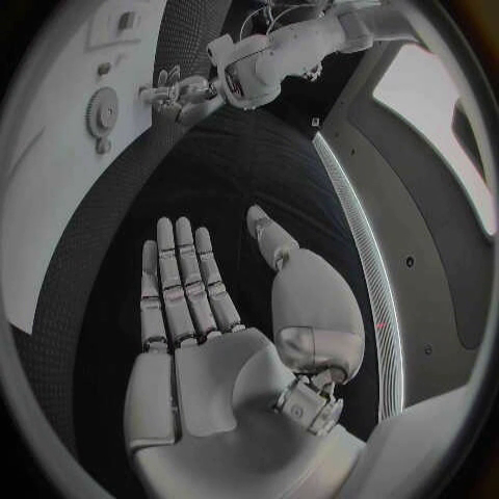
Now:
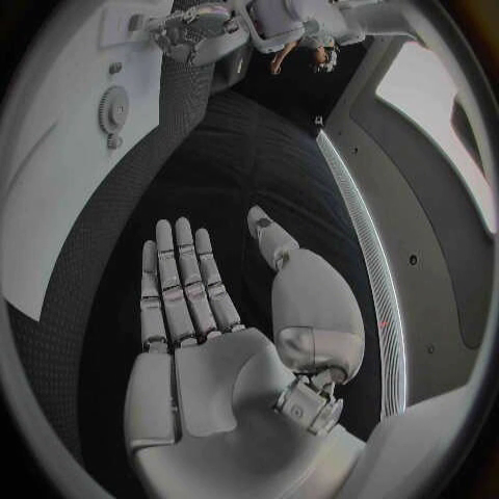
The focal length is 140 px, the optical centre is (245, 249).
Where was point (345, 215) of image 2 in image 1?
[342, 218]
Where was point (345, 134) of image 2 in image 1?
[342, 136]
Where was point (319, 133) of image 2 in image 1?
[316, 135]
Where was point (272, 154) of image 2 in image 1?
[269, 156]
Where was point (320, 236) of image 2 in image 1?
[317, 239]
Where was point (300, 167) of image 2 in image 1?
[297, 170]
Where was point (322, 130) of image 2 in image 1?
[319, 132]
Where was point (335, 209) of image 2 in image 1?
[332, 211]
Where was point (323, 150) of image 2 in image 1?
[320, 152]
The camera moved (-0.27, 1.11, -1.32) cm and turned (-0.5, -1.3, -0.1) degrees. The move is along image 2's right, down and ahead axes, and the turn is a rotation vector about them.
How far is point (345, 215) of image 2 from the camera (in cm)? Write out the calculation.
Match in image 1: (342, 218)
Lens distortion: too large to triangulate
Depth by eye ≈ 145.3 cm
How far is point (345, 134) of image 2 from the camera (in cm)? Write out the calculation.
Match in image 1: (342, 136)
Lens distortion: too large to triangulate
Depth by eye ≈ 147.6 cm
